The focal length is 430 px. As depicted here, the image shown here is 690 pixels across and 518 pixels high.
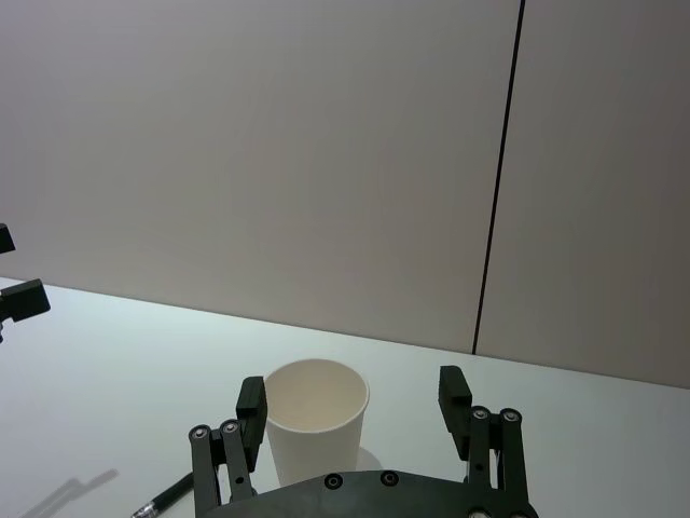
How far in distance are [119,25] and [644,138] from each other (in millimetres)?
590

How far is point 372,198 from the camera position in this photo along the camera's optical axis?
505 mm

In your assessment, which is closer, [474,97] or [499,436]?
[499,436]

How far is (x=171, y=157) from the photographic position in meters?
0.56

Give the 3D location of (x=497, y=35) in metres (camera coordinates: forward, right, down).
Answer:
(0.400, 0.146, -0.213)

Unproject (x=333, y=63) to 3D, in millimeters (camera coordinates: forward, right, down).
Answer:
(455, -11, -211)

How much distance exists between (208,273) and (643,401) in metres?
0.57

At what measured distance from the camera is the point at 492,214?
47.4 cm

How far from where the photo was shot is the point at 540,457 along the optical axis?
1.334ft

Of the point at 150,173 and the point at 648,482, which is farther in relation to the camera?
the point at 150,173

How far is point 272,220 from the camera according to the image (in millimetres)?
560

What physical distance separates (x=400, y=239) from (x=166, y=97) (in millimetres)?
342

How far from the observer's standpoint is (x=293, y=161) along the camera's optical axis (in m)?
0.52

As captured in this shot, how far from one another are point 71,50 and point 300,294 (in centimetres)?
43.1

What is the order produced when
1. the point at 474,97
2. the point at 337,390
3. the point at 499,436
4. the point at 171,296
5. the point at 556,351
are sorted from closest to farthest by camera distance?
the point at 499,436, the point at 337,390, the point at 474,97, the point at 556,351, the point at 171,296

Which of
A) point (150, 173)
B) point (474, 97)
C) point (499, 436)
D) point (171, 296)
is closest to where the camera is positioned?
point (499, 436)

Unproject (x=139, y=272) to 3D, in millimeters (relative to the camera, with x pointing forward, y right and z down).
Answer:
(668, -323, 21)

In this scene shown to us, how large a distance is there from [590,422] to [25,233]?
86.4 centimetres

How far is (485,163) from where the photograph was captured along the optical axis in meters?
0.45

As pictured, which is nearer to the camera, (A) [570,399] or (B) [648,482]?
(B) [648,482]

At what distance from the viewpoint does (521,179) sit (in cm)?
44.7

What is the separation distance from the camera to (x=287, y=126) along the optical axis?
1.638 feet

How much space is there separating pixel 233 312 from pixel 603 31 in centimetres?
55.6
